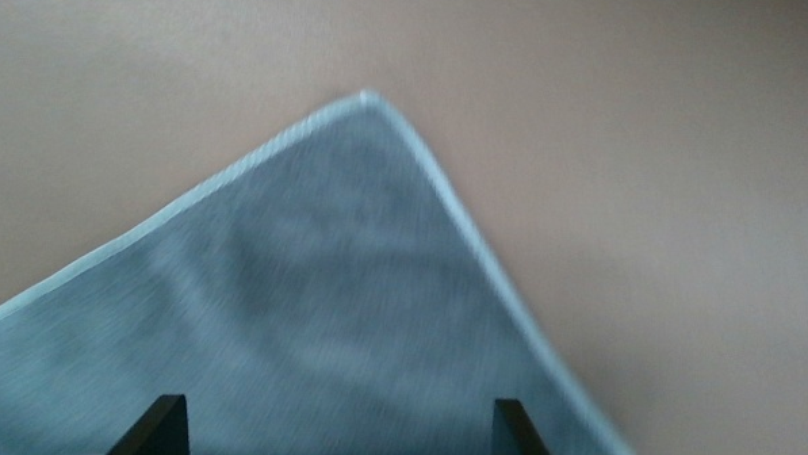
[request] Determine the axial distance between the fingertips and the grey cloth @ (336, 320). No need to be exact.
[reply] The axial distance from the jaws to the grey cloth is 7 cm.
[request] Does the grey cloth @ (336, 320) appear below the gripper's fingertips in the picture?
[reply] No.
